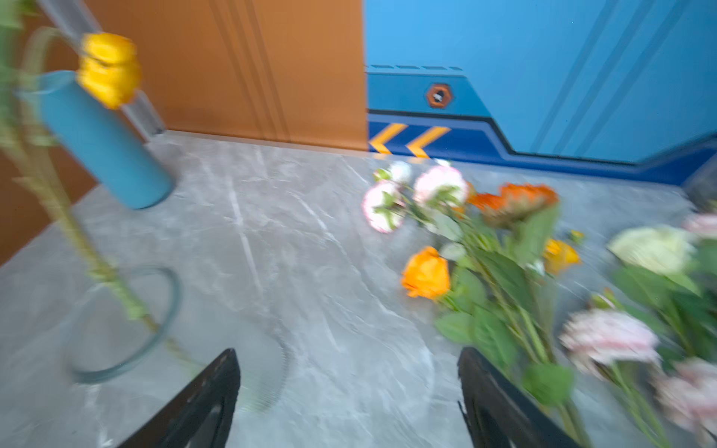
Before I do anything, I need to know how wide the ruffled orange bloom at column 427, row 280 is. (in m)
0.063m

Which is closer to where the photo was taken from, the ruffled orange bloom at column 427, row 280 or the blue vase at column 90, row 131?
The ruffled orange bloom

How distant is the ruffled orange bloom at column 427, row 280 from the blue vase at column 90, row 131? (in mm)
540mm

